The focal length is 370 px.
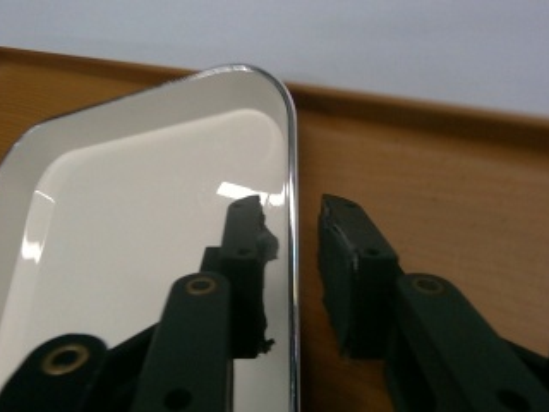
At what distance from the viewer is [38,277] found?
16.4cm

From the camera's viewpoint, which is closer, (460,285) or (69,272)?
(460,285)

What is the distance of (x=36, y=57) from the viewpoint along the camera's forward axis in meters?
0.21

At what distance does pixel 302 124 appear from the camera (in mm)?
136

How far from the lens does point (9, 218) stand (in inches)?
6.78

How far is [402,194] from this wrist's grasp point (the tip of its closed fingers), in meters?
0.04

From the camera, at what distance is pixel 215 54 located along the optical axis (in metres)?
0.17

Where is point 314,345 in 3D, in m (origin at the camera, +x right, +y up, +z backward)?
(0.011, -0.039, -0.104)

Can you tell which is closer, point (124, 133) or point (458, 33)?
point (458, 33)

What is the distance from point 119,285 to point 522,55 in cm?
16.0

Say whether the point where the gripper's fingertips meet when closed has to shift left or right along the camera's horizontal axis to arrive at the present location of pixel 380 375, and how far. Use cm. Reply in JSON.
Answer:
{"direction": "right", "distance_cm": 2.5}

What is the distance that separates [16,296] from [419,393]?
17.6 centimetres

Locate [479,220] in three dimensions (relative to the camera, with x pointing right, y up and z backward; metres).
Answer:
(0.057, -0.004, -0.106)

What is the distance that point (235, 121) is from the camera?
0.14 meters

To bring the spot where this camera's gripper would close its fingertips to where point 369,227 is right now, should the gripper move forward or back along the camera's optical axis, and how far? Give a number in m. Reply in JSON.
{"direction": "back", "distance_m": 0.029}

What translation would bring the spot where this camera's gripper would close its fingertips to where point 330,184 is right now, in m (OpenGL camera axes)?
(0.014, 0.016, -0.013)

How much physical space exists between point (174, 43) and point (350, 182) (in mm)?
125

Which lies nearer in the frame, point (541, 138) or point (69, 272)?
point (541, 138)

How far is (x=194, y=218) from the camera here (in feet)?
0.45

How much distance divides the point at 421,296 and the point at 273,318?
4.4 cm

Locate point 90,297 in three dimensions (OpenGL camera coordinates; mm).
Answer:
(-74, -37, -145)

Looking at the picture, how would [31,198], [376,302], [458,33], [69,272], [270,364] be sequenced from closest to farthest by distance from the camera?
[376,302] → [270,364] → [458,33] → [69,272] → [31,198]

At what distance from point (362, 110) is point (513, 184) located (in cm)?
4.9

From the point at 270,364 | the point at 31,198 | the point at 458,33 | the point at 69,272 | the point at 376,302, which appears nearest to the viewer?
the point at 376,302

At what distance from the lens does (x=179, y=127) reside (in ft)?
0.53

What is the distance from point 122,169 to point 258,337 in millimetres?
118

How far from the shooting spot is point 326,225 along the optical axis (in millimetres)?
90
